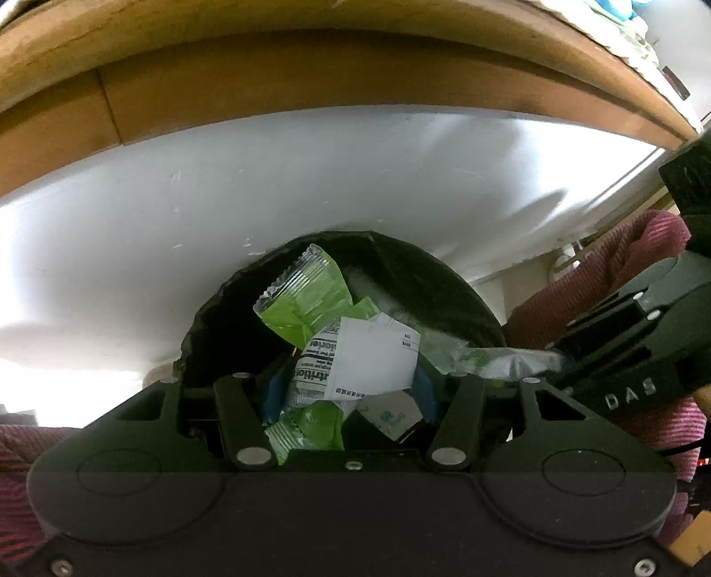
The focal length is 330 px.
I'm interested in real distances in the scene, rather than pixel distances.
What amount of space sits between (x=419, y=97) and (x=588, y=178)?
445 millimetres

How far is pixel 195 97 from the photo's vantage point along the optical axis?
0.083 metres

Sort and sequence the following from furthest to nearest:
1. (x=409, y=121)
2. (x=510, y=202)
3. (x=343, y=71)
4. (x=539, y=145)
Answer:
(x=510, y=202), (x=539, y=145), (x=409, y=121), (x=343, y=71)

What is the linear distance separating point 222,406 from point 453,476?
0.060 metres

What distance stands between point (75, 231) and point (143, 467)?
151 mm

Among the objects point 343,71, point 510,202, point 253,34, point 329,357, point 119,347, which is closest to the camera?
point 253,34

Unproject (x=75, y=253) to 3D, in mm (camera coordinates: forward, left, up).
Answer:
(145, 164, 16)

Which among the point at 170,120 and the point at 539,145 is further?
the point at 539,145

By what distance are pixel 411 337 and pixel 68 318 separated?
270 millimetres

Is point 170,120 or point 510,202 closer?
point 170,120

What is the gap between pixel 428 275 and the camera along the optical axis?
274 millimetres

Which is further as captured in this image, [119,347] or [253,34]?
[119,347]

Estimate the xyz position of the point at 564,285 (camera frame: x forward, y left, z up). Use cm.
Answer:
(33.7, -24.8, -0.5)

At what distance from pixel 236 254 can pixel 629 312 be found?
25.9cm

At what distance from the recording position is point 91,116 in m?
0.067

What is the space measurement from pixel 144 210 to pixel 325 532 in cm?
17.0

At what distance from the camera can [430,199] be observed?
0.277m

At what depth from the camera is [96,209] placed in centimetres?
12.8

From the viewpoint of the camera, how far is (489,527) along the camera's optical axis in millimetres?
38

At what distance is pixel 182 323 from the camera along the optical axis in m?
0.318

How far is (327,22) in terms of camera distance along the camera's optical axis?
0.219ft

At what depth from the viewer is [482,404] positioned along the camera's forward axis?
82 millimetres

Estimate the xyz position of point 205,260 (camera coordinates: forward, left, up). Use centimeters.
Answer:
(22.5, 10.7, 1.4)
